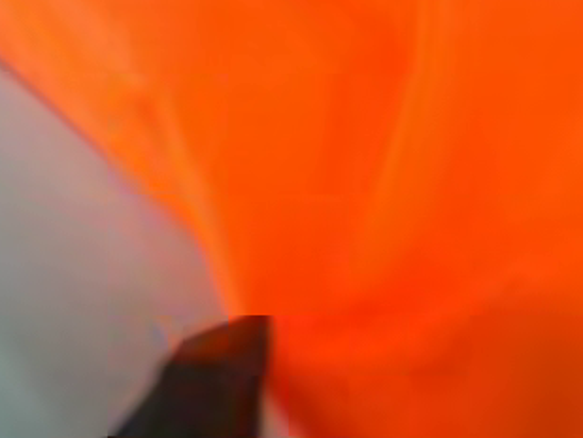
[request] Straight-line distance, point [436, 389] to point [185, 148] (cm)?
[reply] 6 cm
[request] What distance separates point [93, 314] from the camera (cm)?
[reply] 13 cm
[request] Compare point [436, 389] with point [0, 329]: which one is closer to the camera?
[reply] Point [436, 389]
[request] Point [217, 403] or point [23, 116]: which one is farther away from the camera?
[reply] Point [23, 116]
